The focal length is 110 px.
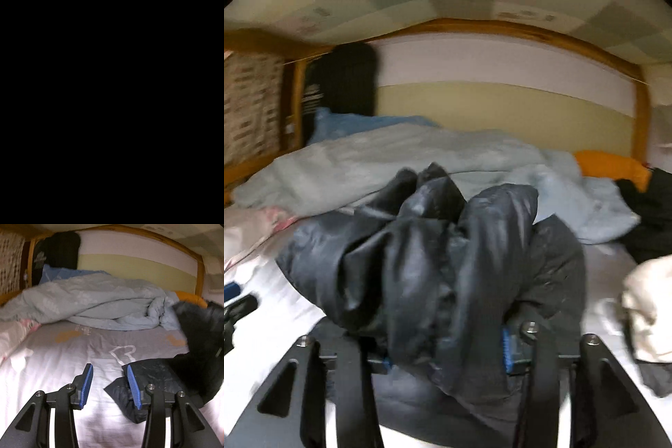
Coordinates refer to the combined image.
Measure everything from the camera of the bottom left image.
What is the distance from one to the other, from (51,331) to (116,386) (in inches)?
17.80

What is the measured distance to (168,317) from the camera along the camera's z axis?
0.67 metres

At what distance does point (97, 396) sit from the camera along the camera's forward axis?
23.5 centimetres

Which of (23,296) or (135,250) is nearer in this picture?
(23,296)

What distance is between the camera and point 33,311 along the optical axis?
0.52 metres

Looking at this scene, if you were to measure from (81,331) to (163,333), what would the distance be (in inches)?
18.49

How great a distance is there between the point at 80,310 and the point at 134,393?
1.847 ft

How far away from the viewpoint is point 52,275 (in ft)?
2.43

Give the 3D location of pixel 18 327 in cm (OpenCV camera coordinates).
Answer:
(-49.1, -4.9, 39.6)

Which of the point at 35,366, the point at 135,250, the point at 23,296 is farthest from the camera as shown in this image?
the point at 135,250

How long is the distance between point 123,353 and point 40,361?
0.32m

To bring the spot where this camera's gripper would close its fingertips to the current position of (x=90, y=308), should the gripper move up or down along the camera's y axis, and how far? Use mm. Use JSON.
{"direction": "up", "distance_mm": 200}

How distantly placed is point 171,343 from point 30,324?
78.6 cm

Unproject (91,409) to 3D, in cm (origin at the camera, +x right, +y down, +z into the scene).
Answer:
(-4.6, 17.2, 20.1)

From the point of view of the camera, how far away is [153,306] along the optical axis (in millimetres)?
661

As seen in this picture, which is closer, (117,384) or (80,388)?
(80,388)

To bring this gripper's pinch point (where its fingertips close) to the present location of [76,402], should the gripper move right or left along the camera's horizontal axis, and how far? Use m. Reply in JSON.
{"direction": "left", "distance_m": 0.021}

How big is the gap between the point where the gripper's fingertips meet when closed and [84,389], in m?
0.06

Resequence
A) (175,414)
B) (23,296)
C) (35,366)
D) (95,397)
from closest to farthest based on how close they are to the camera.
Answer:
(175,414) < (95,397) < (35,366) < (23,296)

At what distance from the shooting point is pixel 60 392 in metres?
0.07

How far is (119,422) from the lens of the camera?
179 millimetres

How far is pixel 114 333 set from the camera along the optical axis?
55.3cm

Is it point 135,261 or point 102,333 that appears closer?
point 102,333

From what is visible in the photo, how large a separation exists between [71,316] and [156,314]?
539mm

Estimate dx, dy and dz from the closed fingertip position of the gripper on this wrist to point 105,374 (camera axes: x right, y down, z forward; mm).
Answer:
(-16, 78, 181)

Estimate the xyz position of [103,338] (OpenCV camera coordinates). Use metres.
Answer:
(-0.040, 0.013, 0.503)

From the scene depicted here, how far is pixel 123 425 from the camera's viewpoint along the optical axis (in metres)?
0.17
